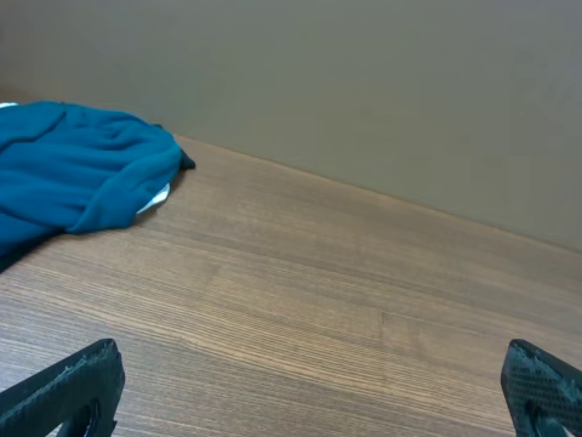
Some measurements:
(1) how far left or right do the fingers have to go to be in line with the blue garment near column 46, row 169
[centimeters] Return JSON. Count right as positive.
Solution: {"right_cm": -25.3}
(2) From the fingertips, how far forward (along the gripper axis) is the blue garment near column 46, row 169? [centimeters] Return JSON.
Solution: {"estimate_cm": 27.9}
